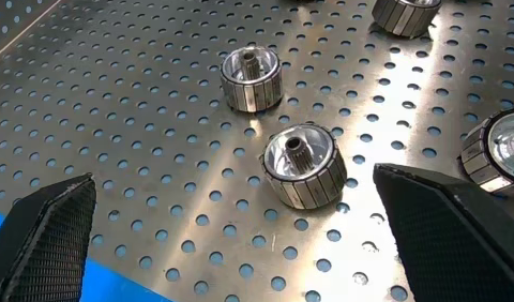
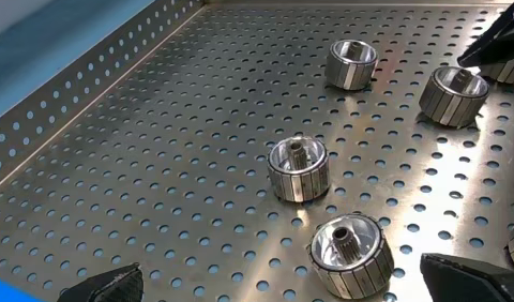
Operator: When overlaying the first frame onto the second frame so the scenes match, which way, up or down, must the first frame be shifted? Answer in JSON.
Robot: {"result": "down"}
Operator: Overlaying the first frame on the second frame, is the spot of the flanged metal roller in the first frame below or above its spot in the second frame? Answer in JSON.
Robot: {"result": "above"}
